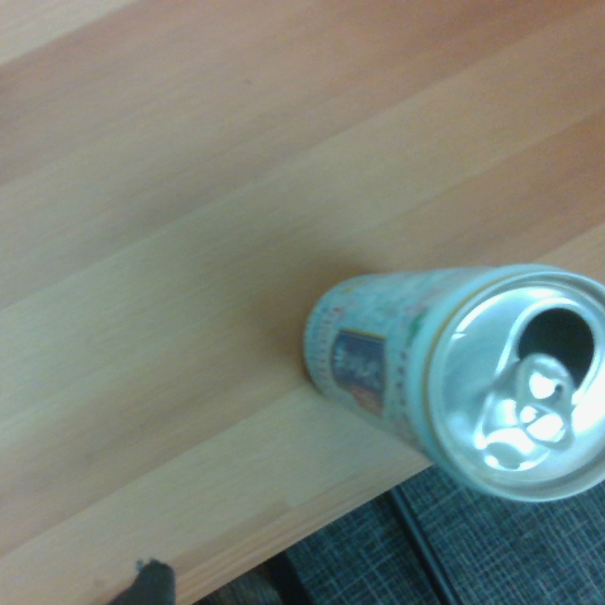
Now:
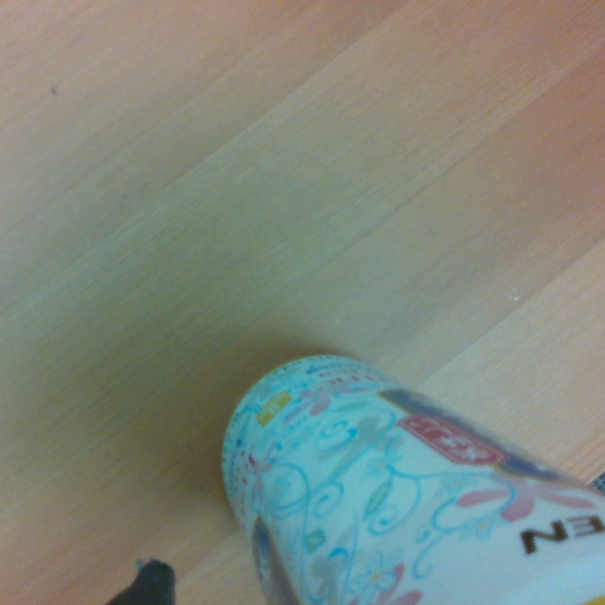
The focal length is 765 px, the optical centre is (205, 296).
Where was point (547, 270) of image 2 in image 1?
[544, 252]
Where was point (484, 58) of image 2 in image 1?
[523, 103]
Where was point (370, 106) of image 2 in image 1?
[442, 121]
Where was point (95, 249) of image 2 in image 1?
[247, 182]
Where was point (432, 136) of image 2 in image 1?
[480, 148]
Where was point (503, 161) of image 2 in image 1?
[525, 173]
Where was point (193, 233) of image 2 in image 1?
[311, 183]
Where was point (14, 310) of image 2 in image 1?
[189, 212]
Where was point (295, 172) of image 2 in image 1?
[385, 156]
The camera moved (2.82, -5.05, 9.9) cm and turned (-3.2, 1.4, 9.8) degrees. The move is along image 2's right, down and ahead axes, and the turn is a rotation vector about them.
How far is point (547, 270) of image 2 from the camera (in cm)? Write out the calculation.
In image 1: (544, 252)
Lens distortion: small
With the camera's turn undone = (544, 252) rotated by (3.2, -1.4, -9.8) degrees = (508, 154)
Parallax in y = 154 - 270 = -116 px
Pixels from centre = 154 - 296 = -142 px
Depth = (focal length * move down - pixels from centre * move ahead) / parallax = (765 * (-5.05) - (-142) * 9.9) / (-116) = (-3863.25 - (-1405.8)) / (-116) = -2457.45 / (-116) = 21.2 cm
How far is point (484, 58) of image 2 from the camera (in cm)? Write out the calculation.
In image 1: (523, 103)
Lens distortion: small
With the camera's turn undone = (523, 103) rotated by (3.2, -1.4, -9.8) degrees = (465, 9)
Parallax in y = 9 - 58 = -49 px
Pixels from centre = 9 - 296 = -287 px
Depth = (focal length * move down - pixels from centre * move ahead) / parallax = (765 * (-5.05) - (-287) * 9.9) / (-49) = (-3863.25 - (-2841.3)) / (-49) = -1021.95 / (-49) = 20.9 cm
